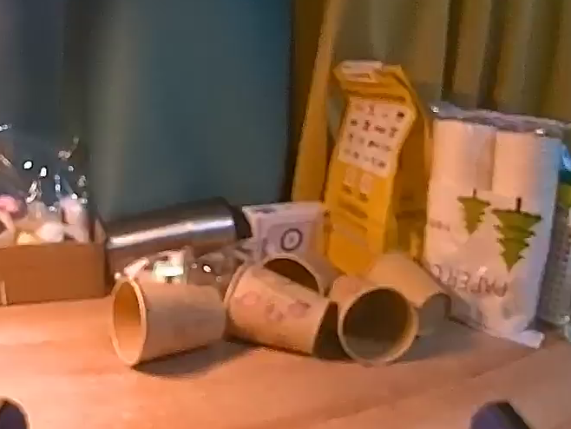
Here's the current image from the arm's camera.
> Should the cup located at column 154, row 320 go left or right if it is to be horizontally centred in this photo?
right
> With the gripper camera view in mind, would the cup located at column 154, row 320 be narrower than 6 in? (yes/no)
Yes.
